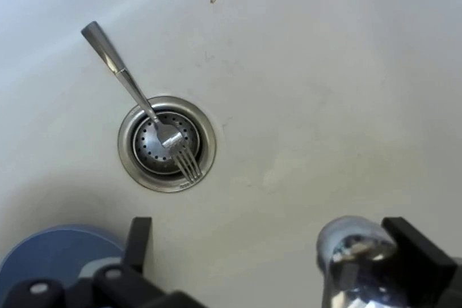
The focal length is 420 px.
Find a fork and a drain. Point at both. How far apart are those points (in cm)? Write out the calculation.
Fork: pixel (169, 136), depth ≈ 48.3 cm
Drain: pixel (150, 165), depth ≈ 49.3 cm
Offset in the image plane ≈ 4.0 cm
Depth offset = 49.3 − 48.3 = 1.0 cm
Total distance = √(offset in the image plane² + depth offset²) = √(4.0² + 1.0²) = 4.1 cm
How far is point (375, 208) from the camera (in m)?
0.48
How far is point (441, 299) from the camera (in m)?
0.10
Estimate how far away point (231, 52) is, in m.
0.45
